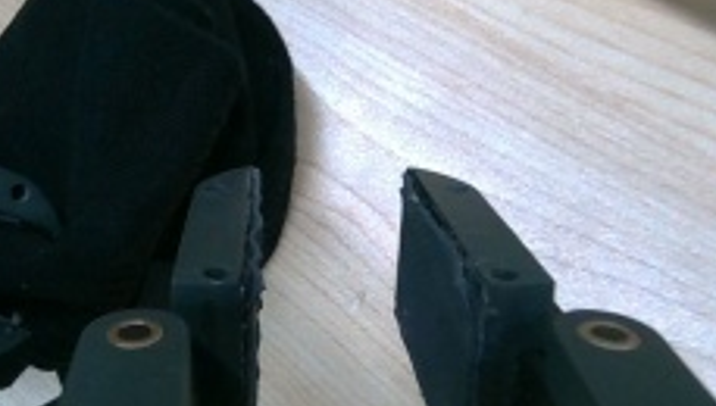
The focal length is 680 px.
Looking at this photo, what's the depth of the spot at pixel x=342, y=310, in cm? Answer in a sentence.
The spot at pixel x=342, y=310 sits 15.3 centimetres from the camera.
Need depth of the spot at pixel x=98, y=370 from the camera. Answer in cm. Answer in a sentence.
The picture puts the spot at pixel x=98, y=370 at a depth of 6.0 centimetres.
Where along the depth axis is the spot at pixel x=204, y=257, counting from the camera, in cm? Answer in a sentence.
Measured from the camera, the spot at pixel x=204, y=257 is 7.4 centimetres away.
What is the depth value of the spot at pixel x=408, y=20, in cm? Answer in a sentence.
In camera coordinates, the spot at pixel x=408, y=20 has a depth of 16.8 centimetres.
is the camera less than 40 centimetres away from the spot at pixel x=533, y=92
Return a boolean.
true
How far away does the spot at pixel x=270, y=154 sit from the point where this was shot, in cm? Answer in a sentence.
In camera coordinates, the spot at pixel x=270, y=154 has a depth of 15.8 centimetres.
